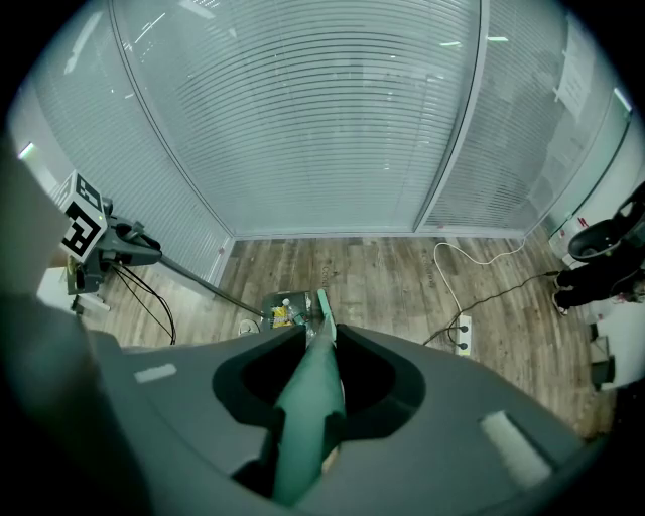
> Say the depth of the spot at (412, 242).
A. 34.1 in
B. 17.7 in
A.
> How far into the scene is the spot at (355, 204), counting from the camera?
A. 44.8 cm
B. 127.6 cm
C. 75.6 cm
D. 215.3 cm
C.
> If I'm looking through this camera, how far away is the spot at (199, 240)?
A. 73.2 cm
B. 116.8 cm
A.
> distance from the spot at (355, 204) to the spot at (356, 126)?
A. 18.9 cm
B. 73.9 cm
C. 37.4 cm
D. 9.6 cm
C.
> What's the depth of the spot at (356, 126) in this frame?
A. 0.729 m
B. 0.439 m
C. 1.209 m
B.
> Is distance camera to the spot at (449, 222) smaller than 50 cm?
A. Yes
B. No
B.
